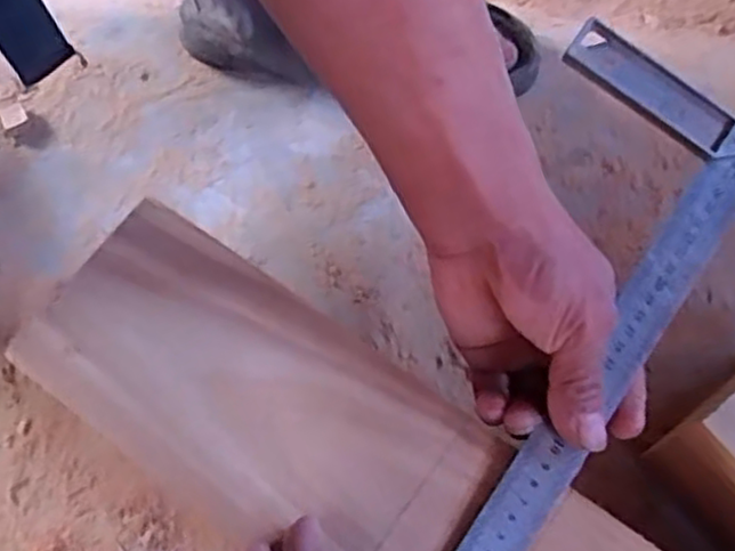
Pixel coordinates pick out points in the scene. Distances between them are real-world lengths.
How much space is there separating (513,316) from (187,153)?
0.33 metres

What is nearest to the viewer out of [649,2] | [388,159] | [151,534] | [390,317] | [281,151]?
[388,159]

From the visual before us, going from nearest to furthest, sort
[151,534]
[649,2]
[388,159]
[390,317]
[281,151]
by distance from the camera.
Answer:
1. [388,159]
2. [151,534]
3. [390,317]
4. [281,151]
5. [649,2]

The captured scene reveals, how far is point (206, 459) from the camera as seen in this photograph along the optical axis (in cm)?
38.7

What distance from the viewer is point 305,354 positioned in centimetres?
40.2

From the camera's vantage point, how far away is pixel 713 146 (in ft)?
1.34

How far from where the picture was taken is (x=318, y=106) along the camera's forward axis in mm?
607

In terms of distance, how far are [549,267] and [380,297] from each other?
21.1cm

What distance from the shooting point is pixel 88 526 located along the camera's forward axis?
49.0 cm

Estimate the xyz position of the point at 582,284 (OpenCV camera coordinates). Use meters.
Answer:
(0.097, 0.004, 0.344)

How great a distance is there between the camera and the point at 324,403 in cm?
39.2

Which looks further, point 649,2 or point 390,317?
point 649,2

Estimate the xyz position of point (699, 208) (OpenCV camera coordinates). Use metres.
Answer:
(0.174, -0.035, 0.402)

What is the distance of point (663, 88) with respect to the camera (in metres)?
0.41

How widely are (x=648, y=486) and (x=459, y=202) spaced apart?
26.4 cm

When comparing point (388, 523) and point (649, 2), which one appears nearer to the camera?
point (388, 523)

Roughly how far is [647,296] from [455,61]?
0.17 meters

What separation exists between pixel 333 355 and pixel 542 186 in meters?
0.14

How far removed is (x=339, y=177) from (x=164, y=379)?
23.8cm

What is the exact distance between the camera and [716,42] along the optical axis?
2.359 feet

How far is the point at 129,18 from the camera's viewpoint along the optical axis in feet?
2.15

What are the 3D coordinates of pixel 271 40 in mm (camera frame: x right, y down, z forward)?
(-69, -169, 565)

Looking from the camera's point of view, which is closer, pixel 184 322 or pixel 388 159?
pixel 388 159
